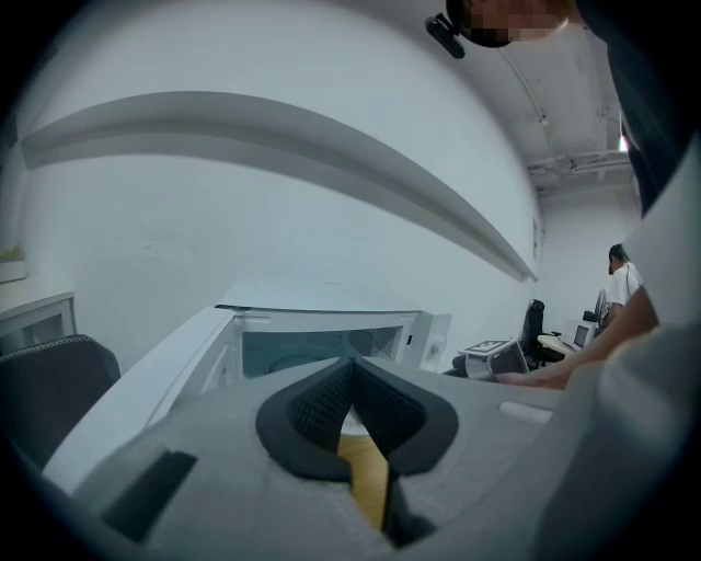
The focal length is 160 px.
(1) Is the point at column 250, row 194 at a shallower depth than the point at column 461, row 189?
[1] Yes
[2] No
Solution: 1
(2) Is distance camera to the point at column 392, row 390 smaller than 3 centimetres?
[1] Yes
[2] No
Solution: 2
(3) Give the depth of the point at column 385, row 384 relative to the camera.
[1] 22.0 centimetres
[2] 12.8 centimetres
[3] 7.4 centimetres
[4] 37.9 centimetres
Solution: 3
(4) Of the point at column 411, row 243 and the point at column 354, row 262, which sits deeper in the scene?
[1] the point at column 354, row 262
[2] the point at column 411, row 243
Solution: 2
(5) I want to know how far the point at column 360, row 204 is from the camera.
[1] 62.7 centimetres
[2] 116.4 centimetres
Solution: 1
